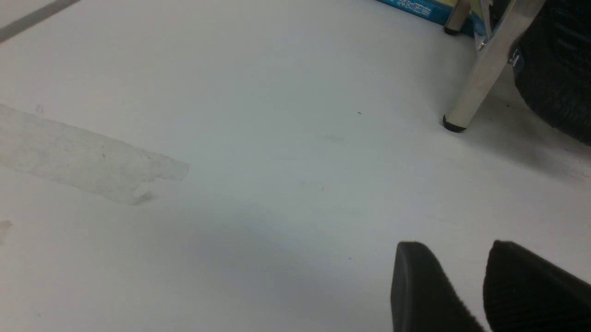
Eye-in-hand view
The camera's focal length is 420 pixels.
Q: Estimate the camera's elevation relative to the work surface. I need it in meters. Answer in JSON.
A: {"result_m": 0.206}
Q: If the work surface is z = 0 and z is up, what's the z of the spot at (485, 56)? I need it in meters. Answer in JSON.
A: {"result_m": 0.070}
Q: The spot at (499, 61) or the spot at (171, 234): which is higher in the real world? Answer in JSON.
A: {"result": "spot at (499, 61)"}
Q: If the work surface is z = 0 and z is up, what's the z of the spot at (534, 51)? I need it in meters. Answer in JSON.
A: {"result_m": 0.094}
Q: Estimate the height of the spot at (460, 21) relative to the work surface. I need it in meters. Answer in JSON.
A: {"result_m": 0.021}
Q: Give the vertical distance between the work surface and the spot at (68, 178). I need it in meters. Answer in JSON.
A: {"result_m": 0.000}
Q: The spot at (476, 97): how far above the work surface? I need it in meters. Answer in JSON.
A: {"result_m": 0.036}
